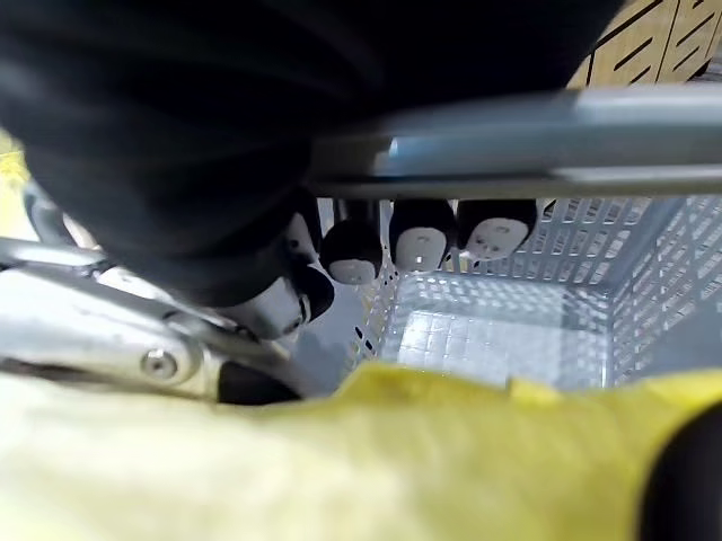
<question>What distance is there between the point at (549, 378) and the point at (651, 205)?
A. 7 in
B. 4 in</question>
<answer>A</answer>
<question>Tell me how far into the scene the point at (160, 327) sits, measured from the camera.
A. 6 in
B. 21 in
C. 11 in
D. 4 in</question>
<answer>D</answer>
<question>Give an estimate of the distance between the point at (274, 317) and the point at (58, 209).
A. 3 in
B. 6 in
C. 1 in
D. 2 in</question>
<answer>D</answer>
